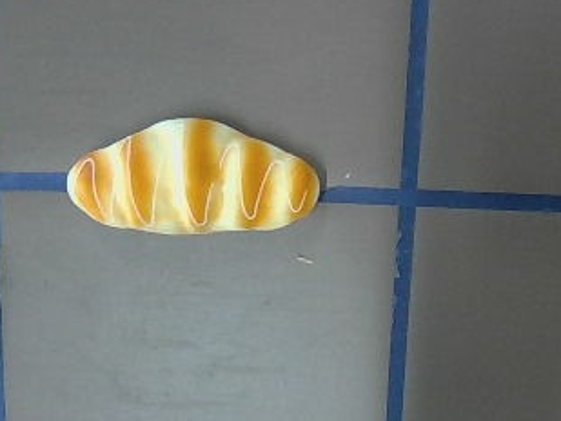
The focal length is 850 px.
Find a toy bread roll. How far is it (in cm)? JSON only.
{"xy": [195, 175], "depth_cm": 44.0}
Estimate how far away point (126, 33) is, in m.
0.459
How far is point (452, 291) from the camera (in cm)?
48.9
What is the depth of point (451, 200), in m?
0.478
